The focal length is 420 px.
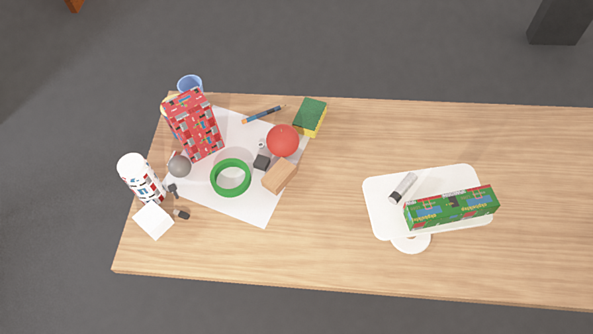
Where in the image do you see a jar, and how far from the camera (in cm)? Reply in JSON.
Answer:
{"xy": [141, 178], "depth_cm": 91.3}

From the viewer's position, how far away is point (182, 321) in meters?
1.648

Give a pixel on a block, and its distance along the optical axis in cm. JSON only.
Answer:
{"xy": [153, 220], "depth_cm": 95.1}

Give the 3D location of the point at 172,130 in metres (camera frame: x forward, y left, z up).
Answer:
(1.081, 0.318, 0.094)

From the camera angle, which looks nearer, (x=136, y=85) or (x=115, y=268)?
(x=115, y=268)

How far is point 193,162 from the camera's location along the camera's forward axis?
1.075m

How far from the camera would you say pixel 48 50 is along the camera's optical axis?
248.5 centimetres

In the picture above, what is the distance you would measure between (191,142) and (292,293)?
904 mm

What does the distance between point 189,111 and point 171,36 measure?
175.0 centimetres

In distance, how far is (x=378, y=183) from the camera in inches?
32.38

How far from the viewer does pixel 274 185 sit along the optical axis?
997mm

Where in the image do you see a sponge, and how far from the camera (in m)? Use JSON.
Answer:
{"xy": [310, 116], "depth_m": 1.088}

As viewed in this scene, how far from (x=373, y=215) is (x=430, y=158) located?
34.4 cm

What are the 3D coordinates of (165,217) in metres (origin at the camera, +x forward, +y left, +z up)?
(0.954, 0.297, -0.114)

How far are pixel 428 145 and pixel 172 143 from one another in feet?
2.180

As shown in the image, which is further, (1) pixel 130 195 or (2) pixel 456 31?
(2) pixel 456 31

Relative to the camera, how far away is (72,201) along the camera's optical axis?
6.396 ft

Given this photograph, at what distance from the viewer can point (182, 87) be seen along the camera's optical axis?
3.732ft

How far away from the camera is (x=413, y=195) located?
80.5cm

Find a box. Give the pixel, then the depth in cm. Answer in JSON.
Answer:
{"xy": [194, 124], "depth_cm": 97.1}

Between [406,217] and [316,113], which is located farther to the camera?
[316,113]
